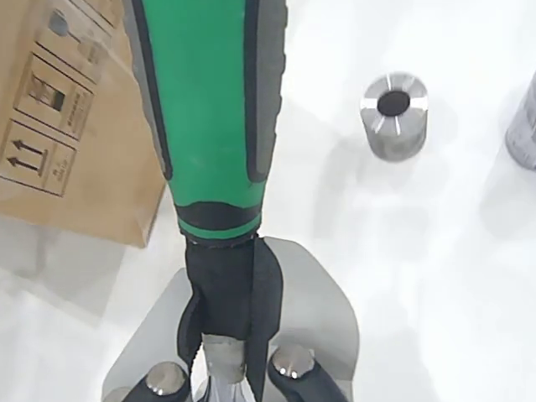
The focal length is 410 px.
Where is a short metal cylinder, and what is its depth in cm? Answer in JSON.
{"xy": [393, 108], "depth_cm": 23.7}
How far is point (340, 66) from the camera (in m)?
0.306
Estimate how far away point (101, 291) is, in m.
0.385
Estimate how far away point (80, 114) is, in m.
0.280
